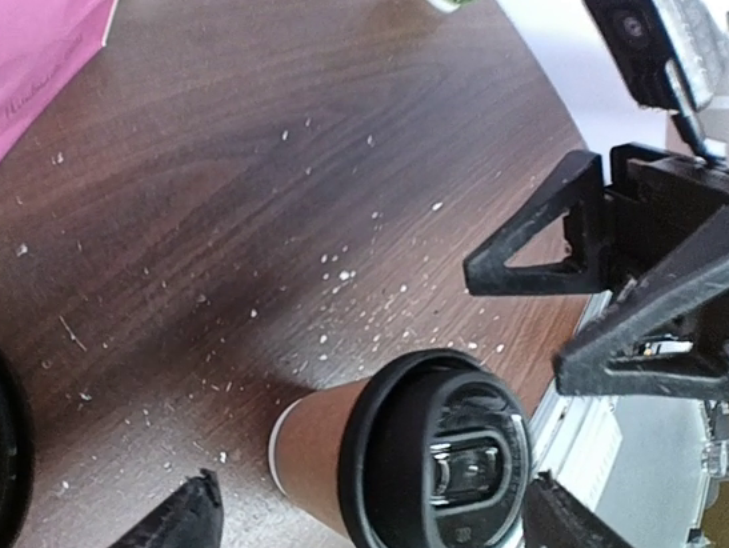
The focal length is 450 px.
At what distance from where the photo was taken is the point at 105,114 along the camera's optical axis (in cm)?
19.4

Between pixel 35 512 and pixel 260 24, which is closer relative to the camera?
pixel 35 512

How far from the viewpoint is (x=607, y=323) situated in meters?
0.11

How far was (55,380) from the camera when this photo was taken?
0.510 feet

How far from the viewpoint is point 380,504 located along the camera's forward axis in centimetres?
12.5

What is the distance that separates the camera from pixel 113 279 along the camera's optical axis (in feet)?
0.60

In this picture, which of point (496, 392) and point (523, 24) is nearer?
point (496, 392)

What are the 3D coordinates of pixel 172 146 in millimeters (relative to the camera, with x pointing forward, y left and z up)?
(214, 100, 67)

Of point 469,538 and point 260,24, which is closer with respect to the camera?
point 469,538

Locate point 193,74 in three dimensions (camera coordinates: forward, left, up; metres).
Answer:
(0.230, 0.099, 0.116)

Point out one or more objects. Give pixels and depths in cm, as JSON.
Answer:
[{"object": "cup", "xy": [329, 455], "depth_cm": 14.5}]

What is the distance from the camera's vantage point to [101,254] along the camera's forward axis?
7.12 inches

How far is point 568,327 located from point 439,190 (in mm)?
193

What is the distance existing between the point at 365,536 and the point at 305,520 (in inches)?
3.86

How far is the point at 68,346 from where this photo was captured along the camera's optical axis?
163 millimetres

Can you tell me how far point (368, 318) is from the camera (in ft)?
0.86

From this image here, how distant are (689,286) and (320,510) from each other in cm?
14.6

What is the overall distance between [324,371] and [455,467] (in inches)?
4.41
